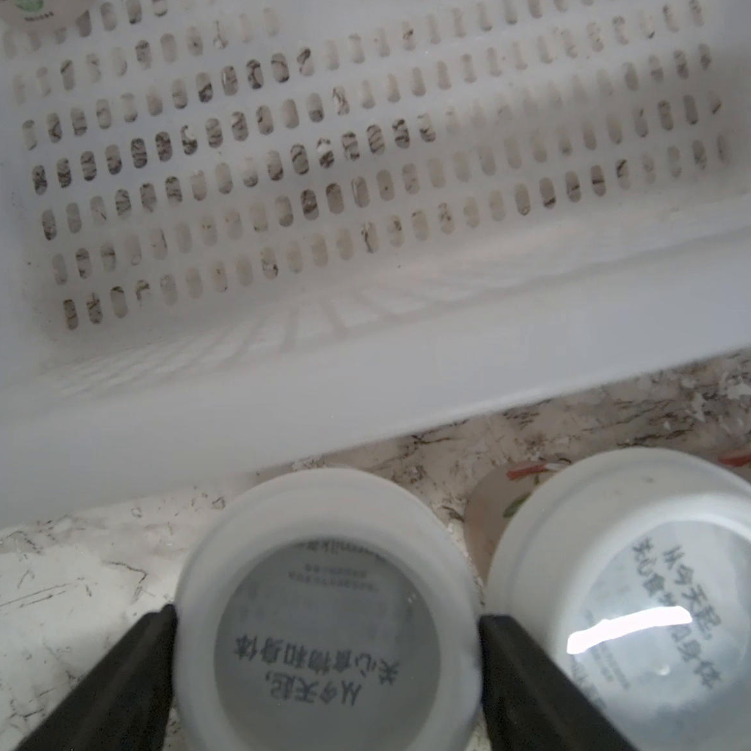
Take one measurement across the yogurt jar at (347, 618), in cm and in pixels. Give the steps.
Real size ≈ 6.0 cm
Endpoints: (178, 618), (478, 618)
Size in the image = 478 - 178 = 300 px
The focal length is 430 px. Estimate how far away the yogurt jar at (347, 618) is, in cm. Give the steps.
Distance = focal length * real size / size in the image = 430 * 6.0 / 300 = 8.6 cm
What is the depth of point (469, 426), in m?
0.16
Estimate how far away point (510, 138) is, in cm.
16.1
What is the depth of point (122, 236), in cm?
15.9
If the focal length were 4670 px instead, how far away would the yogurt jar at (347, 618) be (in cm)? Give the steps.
Distance = focal length * real size / size in the image = 4670 * 6.0 / 300 = 93.4 cm
